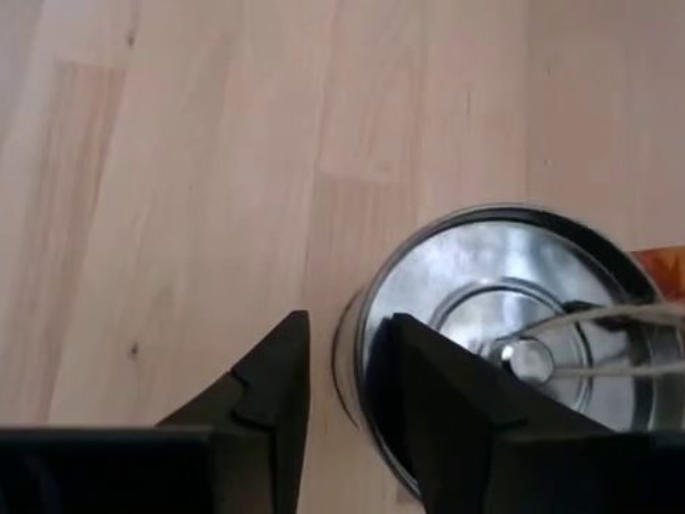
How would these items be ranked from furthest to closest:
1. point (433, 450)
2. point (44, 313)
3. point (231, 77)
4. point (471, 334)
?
1. point (231, 77)
2. point (44, 313)
3. point (471, 334)
4. point (433, 450)

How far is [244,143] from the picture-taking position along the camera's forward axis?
20.9 cm

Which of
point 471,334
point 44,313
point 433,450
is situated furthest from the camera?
point 44,313

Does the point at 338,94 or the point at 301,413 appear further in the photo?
the point at 338,94

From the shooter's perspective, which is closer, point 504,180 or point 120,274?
point 120,274

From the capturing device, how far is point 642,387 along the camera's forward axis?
116 millimetres

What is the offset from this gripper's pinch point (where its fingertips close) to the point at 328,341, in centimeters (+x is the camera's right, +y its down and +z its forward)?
(-0.9, 1.8, 8.4)

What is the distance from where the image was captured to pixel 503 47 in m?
0.229

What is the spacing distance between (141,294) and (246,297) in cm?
4.4

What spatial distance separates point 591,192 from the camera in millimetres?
217

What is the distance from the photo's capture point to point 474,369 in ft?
0.256

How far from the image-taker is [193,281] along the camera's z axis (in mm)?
194

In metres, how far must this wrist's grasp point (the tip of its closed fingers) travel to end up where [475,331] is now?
0.029

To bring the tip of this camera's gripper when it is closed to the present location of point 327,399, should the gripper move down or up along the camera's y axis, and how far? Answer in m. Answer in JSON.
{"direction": "down", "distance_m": 0.040}

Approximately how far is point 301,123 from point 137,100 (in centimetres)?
7.8

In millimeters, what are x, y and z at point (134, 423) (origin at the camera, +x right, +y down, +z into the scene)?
(-84, 67, 182)

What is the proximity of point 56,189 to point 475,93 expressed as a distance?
19.8 centimetres

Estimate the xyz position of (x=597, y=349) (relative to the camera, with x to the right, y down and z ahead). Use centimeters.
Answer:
(6.1, 2.2, 11.5)

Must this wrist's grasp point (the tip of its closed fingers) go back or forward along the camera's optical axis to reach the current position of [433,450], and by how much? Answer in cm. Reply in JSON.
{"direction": "back", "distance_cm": 2.9}

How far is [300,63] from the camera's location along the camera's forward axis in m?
0.219

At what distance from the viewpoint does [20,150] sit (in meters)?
0.200

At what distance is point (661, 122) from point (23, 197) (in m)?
0.296

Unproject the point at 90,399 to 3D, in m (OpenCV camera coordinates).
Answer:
(-0.103, 0.058, 0.182)

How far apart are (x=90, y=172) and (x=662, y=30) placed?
0.930 ft

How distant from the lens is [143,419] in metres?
0.182

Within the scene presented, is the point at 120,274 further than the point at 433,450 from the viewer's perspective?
Yes

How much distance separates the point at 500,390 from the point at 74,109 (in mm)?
219
